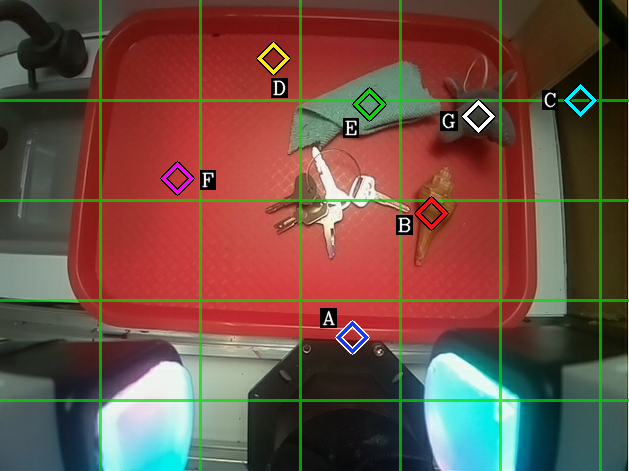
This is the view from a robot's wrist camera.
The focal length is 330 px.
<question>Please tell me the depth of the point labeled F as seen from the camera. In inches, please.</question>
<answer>roughly 11.6 in</answer>
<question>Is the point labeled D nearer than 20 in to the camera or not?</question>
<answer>yep</answer>
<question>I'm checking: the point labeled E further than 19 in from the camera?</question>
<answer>nope</answer>
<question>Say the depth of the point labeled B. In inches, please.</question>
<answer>roughly 10.9 in</answer>
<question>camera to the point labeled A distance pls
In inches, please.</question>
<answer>roughly 10.6 in</answer>
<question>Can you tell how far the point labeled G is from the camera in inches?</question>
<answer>roughly 10.2 in</answer>
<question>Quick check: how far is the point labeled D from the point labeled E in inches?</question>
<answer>roughly 4.0 in</answer>
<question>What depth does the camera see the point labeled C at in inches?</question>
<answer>roughly 11.0 in</answer>
